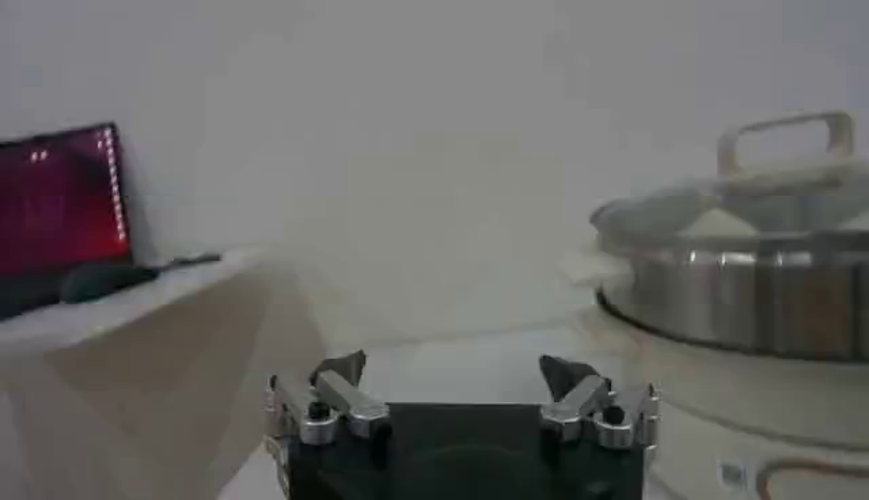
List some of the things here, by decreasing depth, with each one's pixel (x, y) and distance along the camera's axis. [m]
black laptop: [63, 204]; 0.781 m
black computer mouse: [97, 280]; 0.550 m
white electric cooking pot: [737, 296]; 0.250 m

